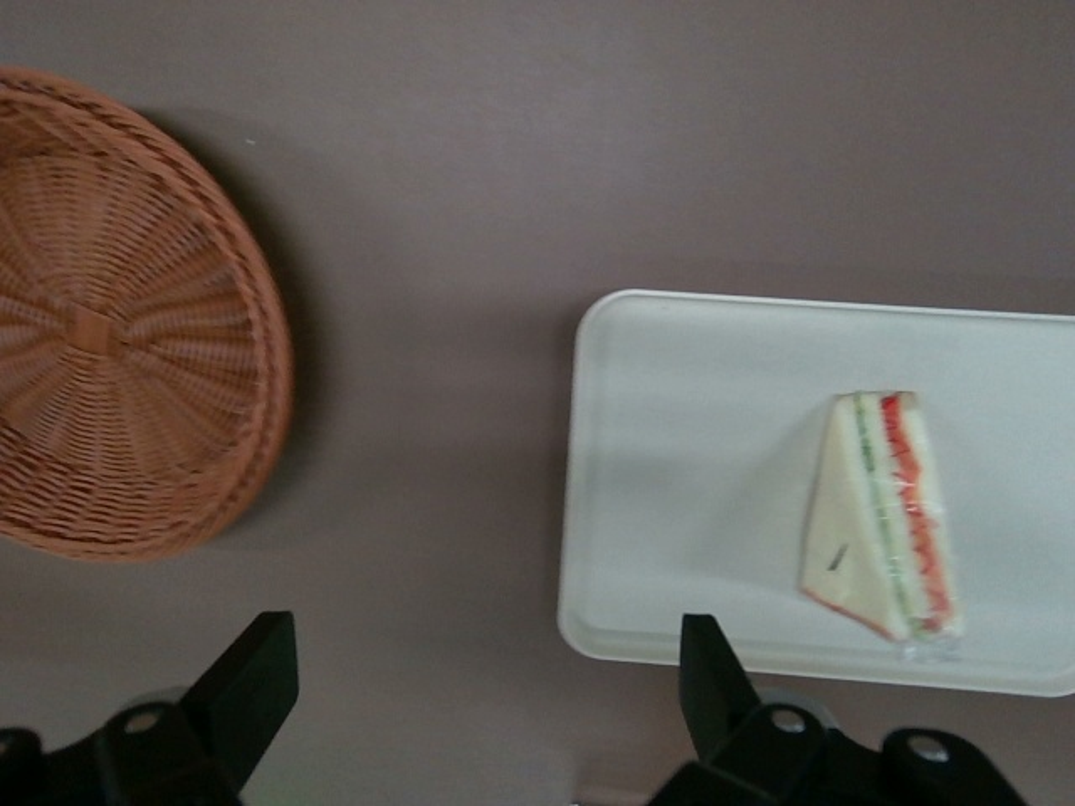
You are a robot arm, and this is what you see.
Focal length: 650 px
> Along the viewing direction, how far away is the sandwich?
35.2 centimeters
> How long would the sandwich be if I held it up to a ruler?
14.5 centimeters
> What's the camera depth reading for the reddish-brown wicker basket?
41.6 centimeters
